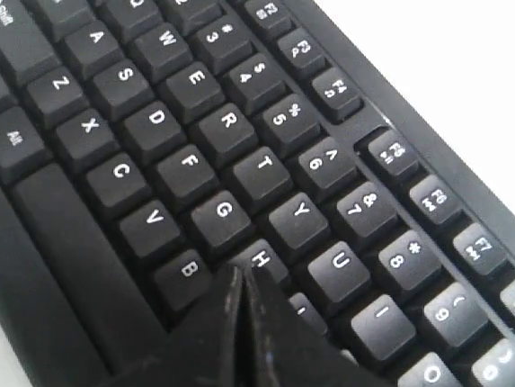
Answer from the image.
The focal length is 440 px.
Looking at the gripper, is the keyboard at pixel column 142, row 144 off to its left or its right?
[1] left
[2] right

[1]

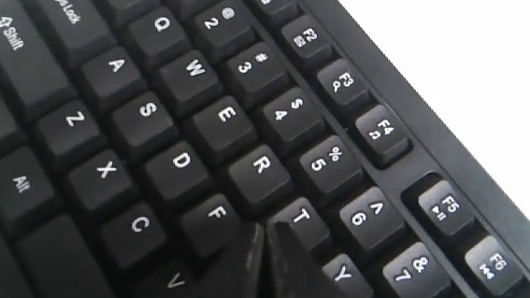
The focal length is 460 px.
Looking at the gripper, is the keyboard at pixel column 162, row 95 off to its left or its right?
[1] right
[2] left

[2]

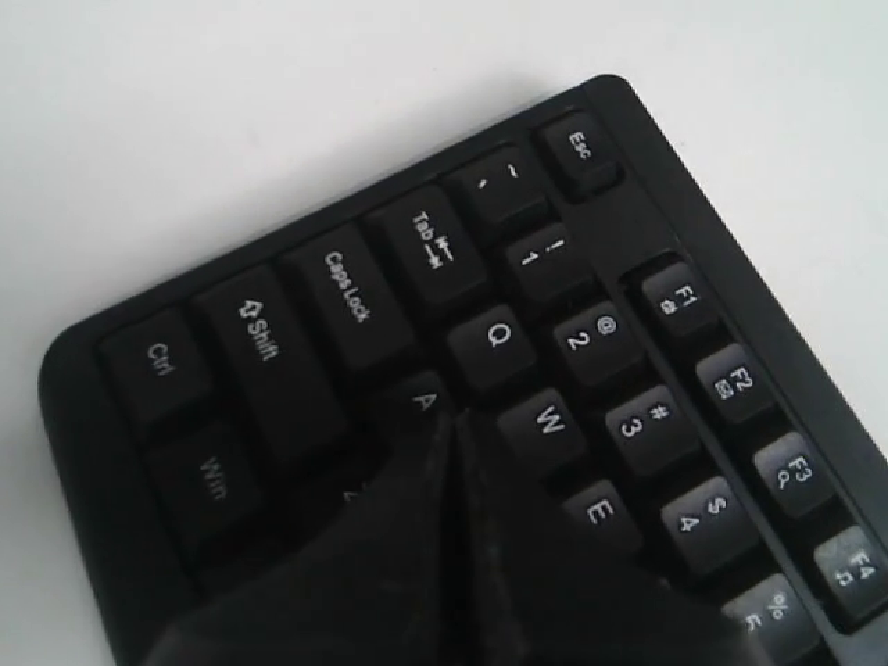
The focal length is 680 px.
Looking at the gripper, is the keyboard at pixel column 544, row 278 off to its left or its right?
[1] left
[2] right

[2]

